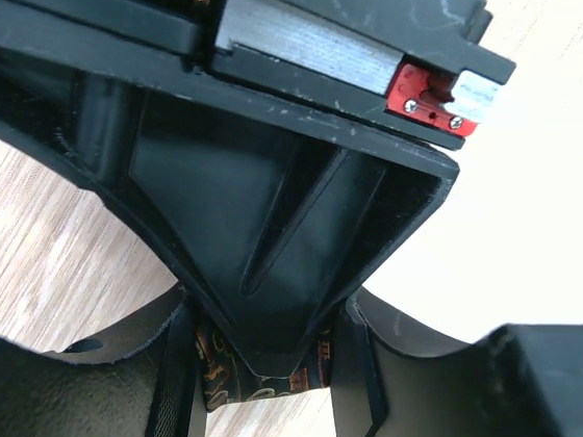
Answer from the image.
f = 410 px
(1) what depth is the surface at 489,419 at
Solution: About 3.0 cm
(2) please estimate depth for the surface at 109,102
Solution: About 6.1 cm
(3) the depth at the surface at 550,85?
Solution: About 16.3 cm
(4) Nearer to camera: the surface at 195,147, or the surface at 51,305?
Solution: The surface at 195,147
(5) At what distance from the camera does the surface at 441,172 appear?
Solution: About 7.5 cm
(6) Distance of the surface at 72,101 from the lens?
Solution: About 6.3 cm
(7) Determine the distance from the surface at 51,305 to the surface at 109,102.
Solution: About 11.6 cm
